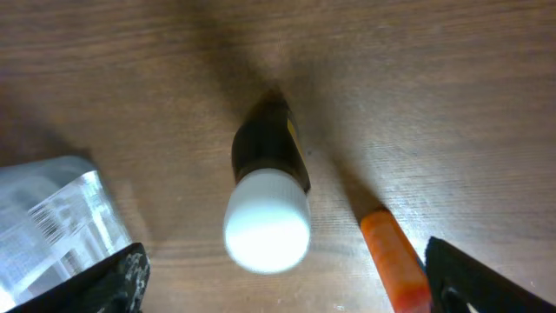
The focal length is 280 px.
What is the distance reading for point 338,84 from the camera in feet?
0.609

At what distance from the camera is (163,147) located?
0.675ft

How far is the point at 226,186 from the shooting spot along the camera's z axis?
0.215 metres

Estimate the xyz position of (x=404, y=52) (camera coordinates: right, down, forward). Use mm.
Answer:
(82, -65, 177)

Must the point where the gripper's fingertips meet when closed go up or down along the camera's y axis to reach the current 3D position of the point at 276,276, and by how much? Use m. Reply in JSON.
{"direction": "down", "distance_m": 0.071}

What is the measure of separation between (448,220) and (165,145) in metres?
0.223

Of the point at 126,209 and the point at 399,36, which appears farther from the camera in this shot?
the point at 126,209

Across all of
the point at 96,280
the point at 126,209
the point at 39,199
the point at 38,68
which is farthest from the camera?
the point at 126,209

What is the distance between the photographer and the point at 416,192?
211 mm

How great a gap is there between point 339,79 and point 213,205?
132 millimetres

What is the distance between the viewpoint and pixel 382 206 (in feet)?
0.709

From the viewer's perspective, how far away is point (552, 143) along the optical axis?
0.194m

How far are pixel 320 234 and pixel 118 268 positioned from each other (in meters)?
0.171

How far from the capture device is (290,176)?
0.361ft

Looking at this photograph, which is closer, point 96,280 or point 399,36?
point 96,280

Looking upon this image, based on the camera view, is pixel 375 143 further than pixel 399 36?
Yes

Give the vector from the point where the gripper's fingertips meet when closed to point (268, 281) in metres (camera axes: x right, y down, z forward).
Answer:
(-0.006, 0.075, 0.152)

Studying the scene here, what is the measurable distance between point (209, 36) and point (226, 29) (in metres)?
0.011

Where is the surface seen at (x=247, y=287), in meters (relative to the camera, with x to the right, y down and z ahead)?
(-0.025, 0.117, 0.250)

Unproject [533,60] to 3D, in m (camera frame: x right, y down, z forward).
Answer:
(0.163, -0.060, 0.176)

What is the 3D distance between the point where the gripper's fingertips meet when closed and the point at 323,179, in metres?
0.122

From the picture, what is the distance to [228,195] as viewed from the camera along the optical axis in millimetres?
217

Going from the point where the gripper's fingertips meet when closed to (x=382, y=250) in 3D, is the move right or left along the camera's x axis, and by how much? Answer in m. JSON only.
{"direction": "right", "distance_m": 0.070}

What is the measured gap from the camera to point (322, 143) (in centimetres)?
20.0

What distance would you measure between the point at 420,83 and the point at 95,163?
23.9 cm

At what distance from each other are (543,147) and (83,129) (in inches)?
12.85

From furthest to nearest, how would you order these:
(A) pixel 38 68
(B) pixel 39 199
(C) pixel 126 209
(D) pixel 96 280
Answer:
(C) pixel 126 209, (A) pixel 38 68, (B) pixel 39 199, (D) pixel 96 280
